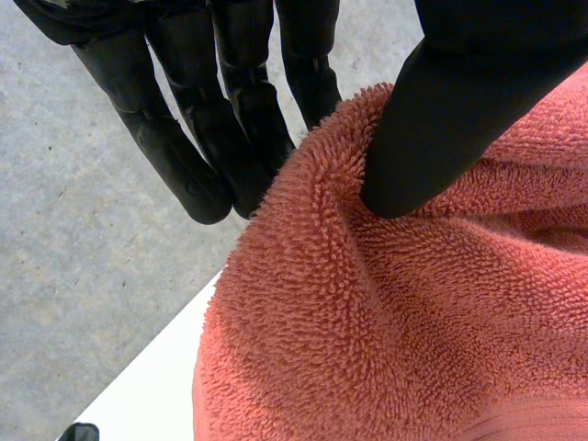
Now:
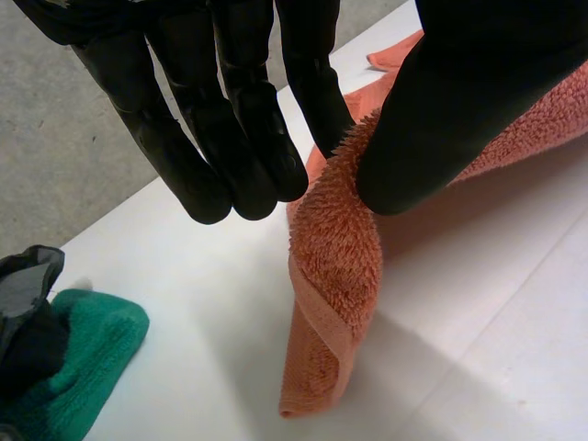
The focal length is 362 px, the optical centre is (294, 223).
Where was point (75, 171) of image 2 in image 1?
[109, 317]
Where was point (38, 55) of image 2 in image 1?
[71, 224]
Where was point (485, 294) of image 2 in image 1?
out of view
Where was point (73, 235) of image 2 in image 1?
[111, 379]
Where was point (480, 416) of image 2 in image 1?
out of view
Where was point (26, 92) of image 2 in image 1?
[63, 257]
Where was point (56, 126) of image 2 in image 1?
[90, 280]
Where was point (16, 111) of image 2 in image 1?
[55, 276]
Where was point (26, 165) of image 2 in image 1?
[66, 322]
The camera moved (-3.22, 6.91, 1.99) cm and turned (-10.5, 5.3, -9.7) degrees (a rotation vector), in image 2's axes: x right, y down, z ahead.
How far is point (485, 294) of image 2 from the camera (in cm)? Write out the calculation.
Match in image 1: out of view, so can't triangulate
Estimated depth ≈ 17.3 cm
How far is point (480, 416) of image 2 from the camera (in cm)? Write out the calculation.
Match in image 1: out of view, so can't triangulate
Estimated depth ≈ 13.9 cm
